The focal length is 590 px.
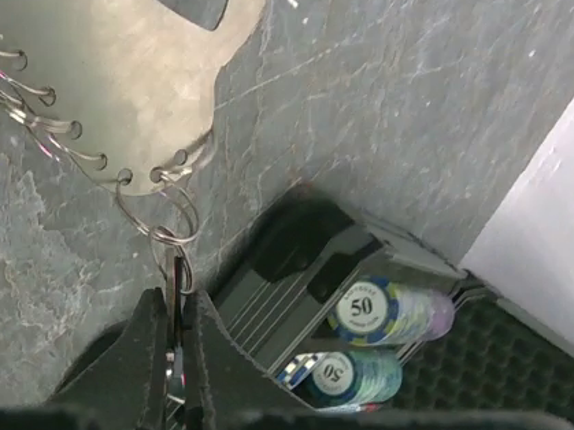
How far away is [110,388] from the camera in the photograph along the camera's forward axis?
8.1cm

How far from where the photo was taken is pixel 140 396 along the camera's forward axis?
79 mm

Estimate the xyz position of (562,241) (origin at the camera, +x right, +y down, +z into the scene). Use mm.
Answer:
(239, 24, 571)

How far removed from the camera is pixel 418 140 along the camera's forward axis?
1.220 feet

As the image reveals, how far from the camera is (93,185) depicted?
0.692 feet

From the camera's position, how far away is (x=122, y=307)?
0.272m

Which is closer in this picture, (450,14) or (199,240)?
(199,240)

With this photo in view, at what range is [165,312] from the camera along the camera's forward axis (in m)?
0.122

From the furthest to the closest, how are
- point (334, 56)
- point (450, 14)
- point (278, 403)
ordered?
1. point (450, 14)
2. point (334, 56)
3. point (278, 403)

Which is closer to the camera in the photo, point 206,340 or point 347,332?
point 206,340

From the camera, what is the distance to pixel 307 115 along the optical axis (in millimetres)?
277

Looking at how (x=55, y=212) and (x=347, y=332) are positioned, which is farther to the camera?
(x=347, y=332)

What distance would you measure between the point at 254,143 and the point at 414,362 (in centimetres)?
29.3

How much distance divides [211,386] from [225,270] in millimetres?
231

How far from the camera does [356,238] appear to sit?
0.275 m

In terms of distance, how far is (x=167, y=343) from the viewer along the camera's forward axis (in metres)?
0.105

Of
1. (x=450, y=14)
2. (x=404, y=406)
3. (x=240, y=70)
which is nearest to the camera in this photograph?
(x=240, y=70)

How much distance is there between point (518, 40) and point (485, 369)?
0.864ft

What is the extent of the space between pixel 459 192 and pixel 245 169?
25.7cm

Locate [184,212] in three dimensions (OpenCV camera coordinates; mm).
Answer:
(-44, -1, 249)

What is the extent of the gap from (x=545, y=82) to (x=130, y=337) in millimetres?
417

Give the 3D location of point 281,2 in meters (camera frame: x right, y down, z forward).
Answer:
(-0.003, -0.077, 0.220)

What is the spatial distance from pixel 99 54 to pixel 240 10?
45 mm
